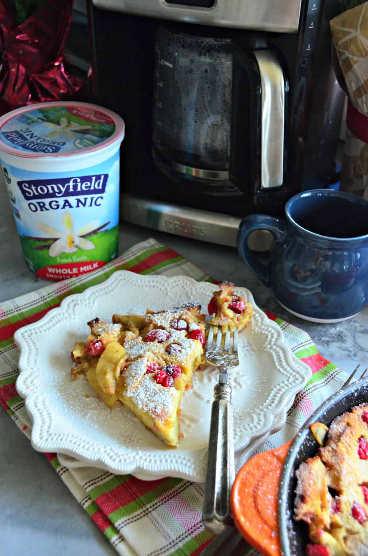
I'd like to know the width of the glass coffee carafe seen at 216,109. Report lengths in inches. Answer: around 5.0 in
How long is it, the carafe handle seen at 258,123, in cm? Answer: around 13.1 cm
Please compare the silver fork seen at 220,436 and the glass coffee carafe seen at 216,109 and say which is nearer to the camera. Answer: the silver fork
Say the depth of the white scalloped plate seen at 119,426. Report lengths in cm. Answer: around 66.2 cm
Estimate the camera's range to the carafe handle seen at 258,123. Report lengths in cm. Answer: around 71.3 cm
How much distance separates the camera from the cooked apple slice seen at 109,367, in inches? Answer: around 26.7 in
